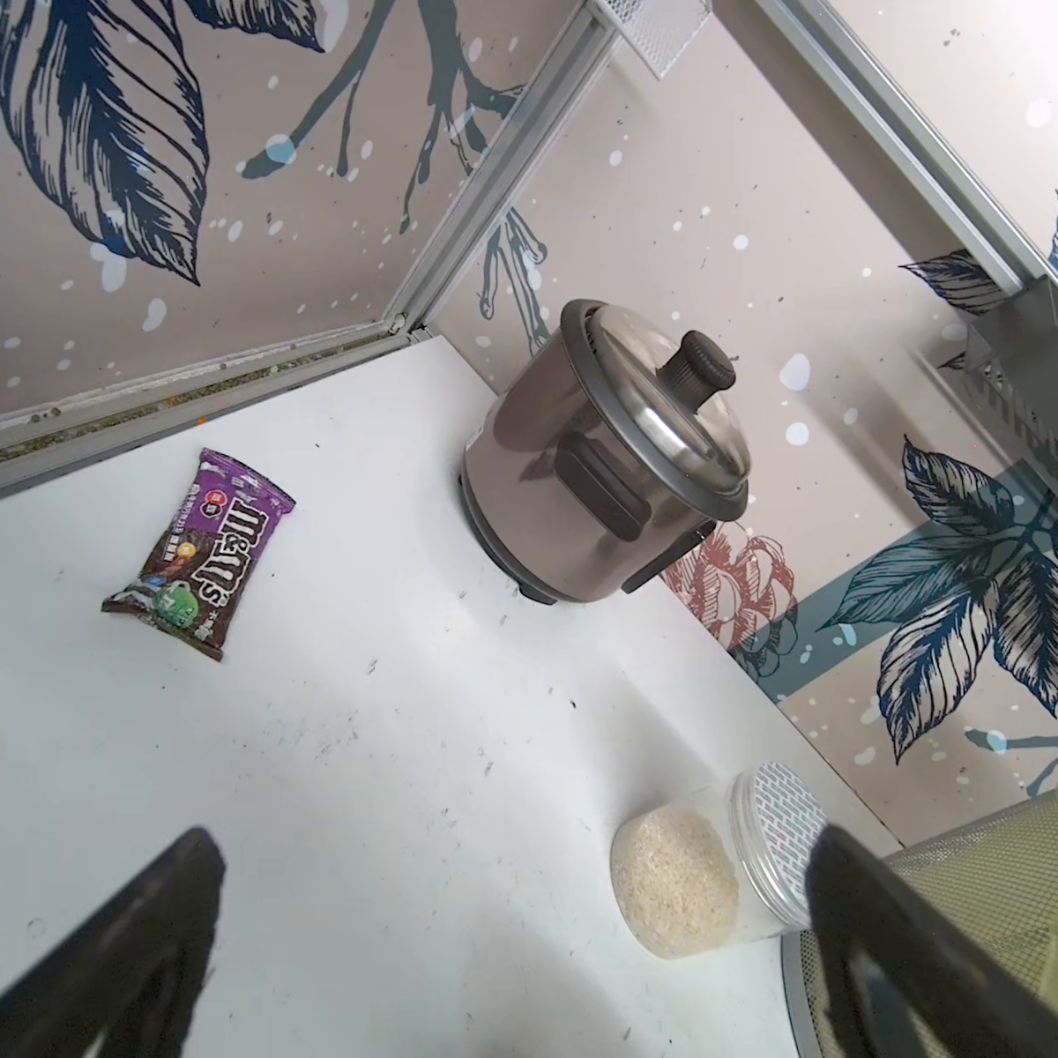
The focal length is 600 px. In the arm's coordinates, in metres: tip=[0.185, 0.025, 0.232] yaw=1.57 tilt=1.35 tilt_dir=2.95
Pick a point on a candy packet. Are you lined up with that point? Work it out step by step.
Candy packet: at (200, 555)
Where the gripper would land, going straight down: (114, 1041)
Offset right in the image ≈ -0.044 m (measured in the arm's xy plane; from this camera angle, the point appears right of the landing spot)
Offset up in the image ≈ 0.189 m
Image right, in the arm's axes = (cos(yaw), sin(yaw)) = (cos(1.57), sin(1.57)) = (0.001, 1.000)
Image up, in the arm's axes = (-sin(yaw), cos(yaw)) = (-1.000, 0.001)
Move = offset right · image right + offset up · image up = -0.044 · (0.001, 1.000) + 0.189 · (-1.000, 0.001) = (-0.189, -0.044) m
New position = tip + move = (0.185, 0.025) + (-0.189, -0.044) = (-0.004, -0.019) m
Length of the move = √((-0.189)² + (-0.044)²) = 0.194 m
Lined up (within 0.02 m)? 0.194 ≥ 0.02, so no
